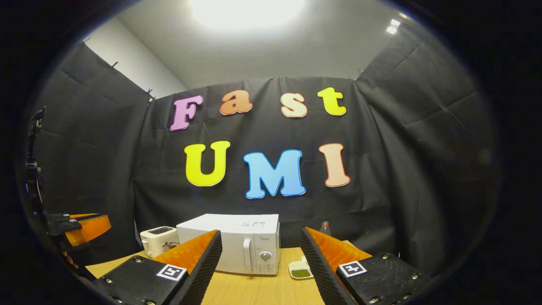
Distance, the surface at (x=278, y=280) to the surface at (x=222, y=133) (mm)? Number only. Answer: 962
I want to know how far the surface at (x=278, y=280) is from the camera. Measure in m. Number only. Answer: 0.397
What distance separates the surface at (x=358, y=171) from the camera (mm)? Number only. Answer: 892
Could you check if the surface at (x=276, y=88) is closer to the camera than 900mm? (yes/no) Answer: No
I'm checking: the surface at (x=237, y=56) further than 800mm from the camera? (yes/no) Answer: Yes
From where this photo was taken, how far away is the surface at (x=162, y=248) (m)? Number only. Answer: 0.474
